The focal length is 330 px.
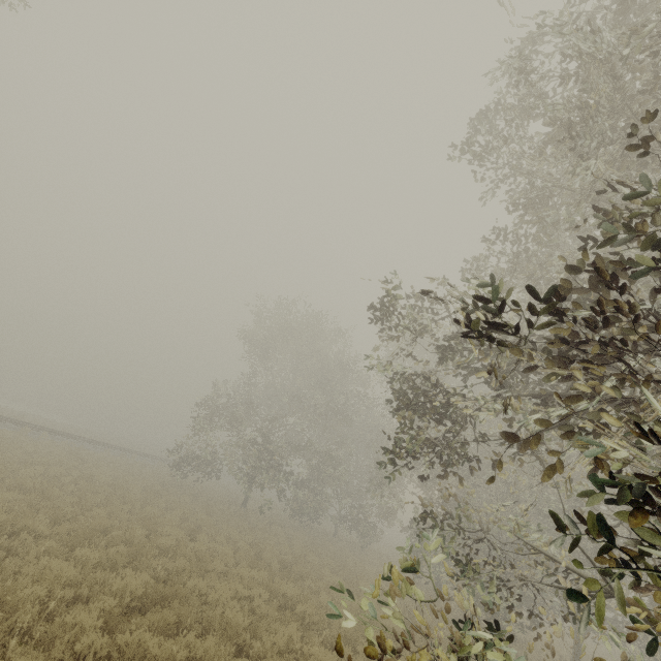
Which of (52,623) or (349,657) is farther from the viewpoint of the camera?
(52,623)

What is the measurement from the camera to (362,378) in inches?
1083

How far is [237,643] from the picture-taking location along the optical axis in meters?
7.20

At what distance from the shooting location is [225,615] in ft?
24.6

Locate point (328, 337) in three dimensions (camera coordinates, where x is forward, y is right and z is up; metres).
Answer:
(28.05, -0.13, -0.57)

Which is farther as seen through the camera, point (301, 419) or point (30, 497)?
point (301, 419)

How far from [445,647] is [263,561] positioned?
22.5 ft

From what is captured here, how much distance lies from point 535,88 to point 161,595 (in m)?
12.8

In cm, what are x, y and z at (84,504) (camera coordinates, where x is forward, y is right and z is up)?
(1161, -865, -611)

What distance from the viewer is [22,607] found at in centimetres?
516

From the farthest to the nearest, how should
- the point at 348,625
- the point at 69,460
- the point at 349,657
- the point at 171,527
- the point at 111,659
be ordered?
the point at 69,460 → the point at 171,527 → the point at 111,659 → the point at 348,625 → the point at 349,657

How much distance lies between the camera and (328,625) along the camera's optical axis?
10016 millimetres

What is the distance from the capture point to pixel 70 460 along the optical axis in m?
19.1

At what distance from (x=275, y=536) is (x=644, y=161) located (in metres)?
22.2

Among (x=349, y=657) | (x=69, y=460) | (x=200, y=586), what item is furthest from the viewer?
(x=69, y=460)

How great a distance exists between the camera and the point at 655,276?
292 cm

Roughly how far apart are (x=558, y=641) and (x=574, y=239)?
75.0ft

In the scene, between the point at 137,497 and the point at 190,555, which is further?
the point at 137,497
